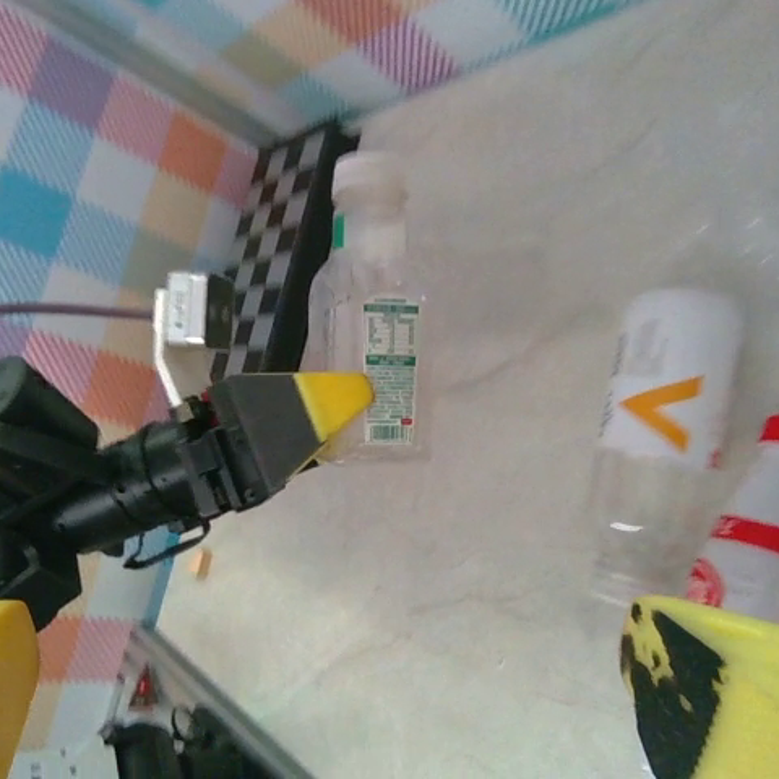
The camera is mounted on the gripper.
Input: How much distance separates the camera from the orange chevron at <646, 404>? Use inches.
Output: roughly 14.1 in
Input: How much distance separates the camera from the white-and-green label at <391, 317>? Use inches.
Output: roughly 12.5 in
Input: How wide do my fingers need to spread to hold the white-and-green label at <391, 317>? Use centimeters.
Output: roughly 2.6 cm
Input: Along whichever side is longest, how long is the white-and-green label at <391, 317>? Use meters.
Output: roughly 0.073 m
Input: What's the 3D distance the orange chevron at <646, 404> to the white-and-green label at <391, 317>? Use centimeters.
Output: roughly 16.1 cm
